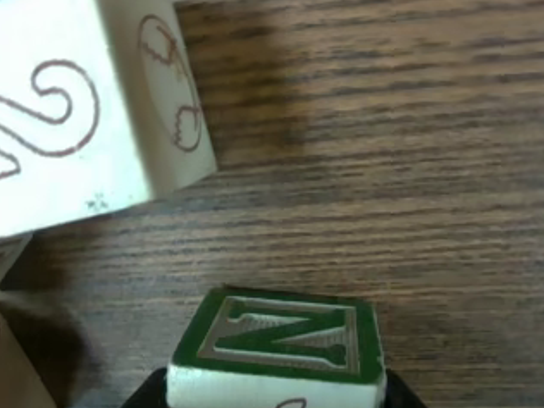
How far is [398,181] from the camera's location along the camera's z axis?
95mm

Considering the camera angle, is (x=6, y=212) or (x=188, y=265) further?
(x=188, y=265)

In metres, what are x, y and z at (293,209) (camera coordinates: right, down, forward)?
(0.004, 0.001, 0.100)

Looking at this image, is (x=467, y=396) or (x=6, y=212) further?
(x=467, y=396)

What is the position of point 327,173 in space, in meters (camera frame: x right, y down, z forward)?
(0.010, -0.005, 0.097)

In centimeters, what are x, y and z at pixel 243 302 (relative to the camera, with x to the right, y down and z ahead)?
(-0.5, 1.7, 9.9)

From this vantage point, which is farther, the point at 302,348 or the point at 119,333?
the point at 119,333

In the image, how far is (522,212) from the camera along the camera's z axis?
93mm

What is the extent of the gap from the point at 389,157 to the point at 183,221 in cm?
3.9

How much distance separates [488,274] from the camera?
0.315 ft

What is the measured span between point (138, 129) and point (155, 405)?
1.51 inches

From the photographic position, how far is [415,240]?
0.097 metres

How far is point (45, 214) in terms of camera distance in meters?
0.075

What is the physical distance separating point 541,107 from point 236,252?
5.7cm

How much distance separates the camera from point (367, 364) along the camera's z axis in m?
0.082

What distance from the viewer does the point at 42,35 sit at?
69mm

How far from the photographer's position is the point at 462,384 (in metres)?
0.101

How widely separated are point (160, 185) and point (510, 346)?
6.8cm

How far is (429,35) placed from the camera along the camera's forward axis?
3.51 inches

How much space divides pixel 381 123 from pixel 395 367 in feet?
0.147

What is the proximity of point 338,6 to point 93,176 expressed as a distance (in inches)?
1.90
